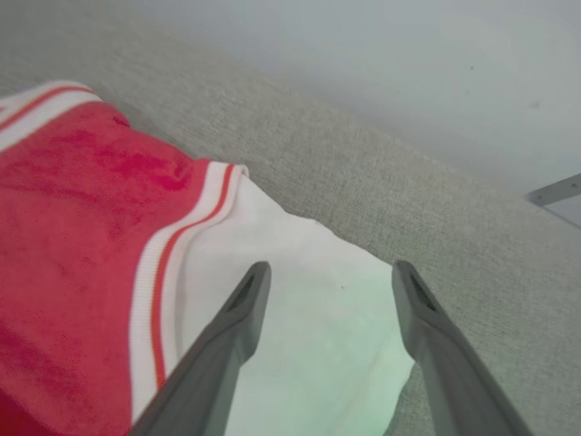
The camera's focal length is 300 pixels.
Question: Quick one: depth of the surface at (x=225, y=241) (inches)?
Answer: approx. 6.1in

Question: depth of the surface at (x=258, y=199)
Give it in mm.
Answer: approx. 164mm

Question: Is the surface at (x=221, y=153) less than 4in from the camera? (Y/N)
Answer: N

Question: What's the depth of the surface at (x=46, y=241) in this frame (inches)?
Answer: approx. 5.9in

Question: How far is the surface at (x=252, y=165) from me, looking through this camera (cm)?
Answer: approx. 18.0cm

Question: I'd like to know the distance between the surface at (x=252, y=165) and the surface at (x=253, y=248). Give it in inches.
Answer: approx. 2.1in

